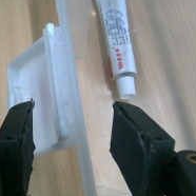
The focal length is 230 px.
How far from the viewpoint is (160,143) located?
0.07 meters

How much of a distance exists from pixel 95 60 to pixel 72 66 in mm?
114

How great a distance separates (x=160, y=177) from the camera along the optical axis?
7.6 centimetres

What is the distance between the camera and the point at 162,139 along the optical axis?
2.91 inches

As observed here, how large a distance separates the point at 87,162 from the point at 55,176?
0.303 ft

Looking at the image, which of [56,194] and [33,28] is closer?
[56,194]

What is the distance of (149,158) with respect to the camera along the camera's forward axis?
74mm

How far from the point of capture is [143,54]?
9.08 inches

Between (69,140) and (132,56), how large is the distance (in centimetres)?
12.1

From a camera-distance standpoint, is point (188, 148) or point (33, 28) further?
point (33, 28)

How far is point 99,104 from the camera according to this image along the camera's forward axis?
21.0 cm

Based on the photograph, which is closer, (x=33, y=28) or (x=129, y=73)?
(x=129, y=73)

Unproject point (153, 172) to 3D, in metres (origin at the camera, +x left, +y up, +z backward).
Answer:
(-0.017, -0.023, -0.075)

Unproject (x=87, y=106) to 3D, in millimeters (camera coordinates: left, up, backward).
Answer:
(10, -8, -208)

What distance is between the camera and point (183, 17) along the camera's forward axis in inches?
9.79

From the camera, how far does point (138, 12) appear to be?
24.6 cm
